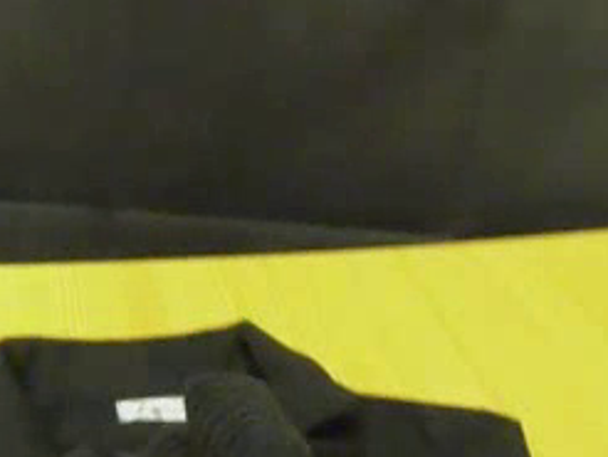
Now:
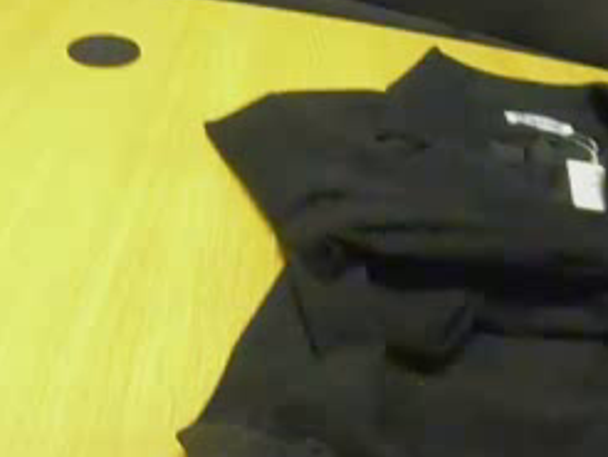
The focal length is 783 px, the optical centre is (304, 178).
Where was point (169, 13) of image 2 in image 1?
out of view
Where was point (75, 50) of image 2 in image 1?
out of view
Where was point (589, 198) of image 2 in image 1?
out of view
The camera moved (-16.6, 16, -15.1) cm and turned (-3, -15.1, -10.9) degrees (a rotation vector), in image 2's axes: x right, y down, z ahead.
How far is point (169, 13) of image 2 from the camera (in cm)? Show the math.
In image 1: out of view, so can't triangulate
Estimated depth ~ 63.1 cm
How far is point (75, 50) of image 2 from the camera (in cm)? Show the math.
In image 1: out of view, so can't triangulate
Estimated depth ~ 54.3 cm
